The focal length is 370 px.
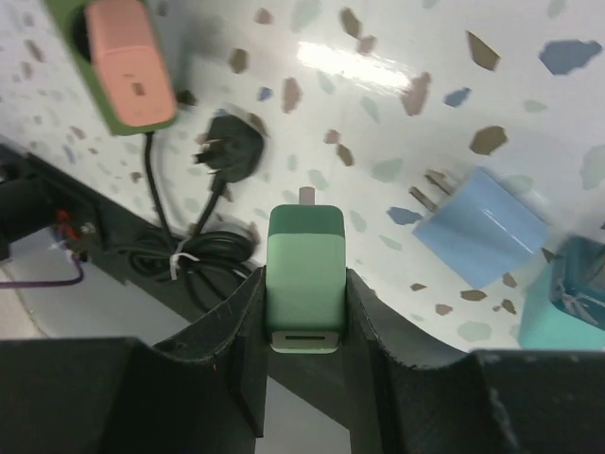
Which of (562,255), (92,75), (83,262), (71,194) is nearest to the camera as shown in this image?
(562,255)

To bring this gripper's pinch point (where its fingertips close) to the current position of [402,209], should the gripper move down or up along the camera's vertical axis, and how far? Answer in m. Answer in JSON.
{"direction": "up", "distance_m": 0.031}

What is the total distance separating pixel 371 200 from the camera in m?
0.22

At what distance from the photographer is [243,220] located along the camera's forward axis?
0.950ft

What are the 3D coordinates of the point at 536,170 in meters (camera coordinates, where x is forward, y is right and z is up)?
(0.165, 0.101, 0.028)

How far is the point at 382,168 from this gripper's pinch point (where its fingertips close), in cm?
8.7

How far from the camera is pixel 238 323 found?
0.09 m

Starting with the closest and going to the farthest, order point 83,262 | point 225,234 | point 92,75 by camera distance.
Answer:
point 92,75, point 225,234, point 83,262

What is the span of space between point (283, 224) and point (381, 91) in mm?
98

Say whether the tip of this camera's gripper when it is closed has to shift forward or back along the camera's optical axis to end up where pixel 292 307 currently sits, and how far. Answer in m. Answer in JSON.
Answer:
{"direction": "back", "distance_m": 0.048}

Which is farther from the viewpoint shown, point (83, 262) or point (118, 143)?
point (83, 262)

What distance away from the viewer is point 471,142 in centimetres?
17.3

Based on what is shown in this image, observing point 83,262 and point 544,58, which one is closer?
point 544,58

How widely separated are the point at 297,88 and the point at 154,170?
0.17 metres

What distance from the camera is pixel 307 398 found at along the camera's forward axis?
0.36m

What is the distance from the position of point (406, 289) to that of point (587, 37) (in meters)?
0.15

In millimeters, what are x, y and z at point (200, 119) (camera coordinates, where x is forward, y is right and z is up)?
(259, -76, 79)

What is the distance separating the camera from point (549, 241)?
0.18 meters

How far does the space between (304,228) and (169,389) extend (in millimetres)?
97

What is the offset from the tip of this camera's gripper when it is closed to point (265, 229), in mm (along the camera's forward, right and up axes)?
(130, -32, 20)

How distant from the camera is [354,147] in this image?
8.14 inches

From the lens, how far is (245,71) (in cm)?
22.0

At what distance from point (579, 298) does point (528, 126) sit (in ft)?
0.24

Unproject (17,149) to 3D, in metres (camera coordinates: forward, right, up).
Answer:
(0.452, -0.360, 0.102)

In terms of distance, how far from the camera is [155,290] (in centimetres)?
42.1

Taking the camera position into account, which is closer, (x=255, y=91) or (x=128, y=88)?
(x=128, y=88)

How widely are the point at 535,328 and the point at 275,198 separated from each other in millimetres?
170
